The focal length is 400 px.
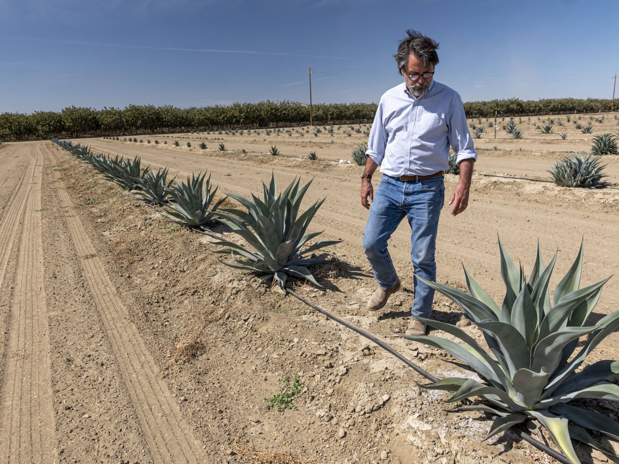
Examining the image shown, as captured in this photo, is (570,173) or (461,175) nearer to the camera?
(461,175)

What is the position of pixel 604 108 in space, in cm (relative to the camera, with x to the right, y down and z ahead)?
(5298, -2209, 7098)

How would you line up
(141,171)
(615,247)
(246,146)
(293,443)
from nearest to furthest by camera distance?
(293,443) → (615,247) → (141,171) → (246,146)

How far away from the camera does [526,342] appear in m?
1.90

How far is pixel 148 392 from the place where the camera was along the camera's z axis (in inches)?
114

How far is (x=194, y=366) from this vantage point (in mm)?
3165

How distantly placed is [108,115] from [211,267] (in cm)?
7673

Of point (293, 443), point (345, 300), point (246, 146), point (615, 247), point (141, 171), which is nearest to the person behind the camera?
point (293, 443)

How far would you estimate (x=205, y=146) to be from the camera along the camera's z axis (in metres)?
25.4

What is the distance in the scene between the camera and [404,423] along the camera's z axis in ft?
7.18

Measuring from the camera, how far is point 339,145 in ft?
75.9

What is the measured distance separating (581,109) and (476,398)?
85786 mm

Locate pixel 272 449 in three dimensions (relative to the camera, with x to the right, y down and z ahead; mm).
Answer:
(-219, 1276, 2331)

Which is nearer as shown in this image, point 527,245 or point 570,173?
point 527,245

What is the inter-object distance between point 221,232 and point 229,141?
30.2m

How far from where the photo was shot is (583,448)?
6.18ft

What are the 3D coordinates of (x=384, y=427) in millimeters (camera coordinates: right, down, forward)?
(422, 1104, 2238)

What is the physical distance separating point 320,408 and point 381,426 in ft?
1.41

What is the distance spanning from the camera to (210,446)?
2392mm

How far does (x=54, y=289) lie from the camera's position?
4.60 m

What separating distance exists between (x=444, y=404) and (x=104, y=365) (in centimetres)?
258

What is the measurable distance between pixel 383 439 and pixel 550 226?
537cm

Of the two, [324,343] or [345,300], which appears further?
[345,300]
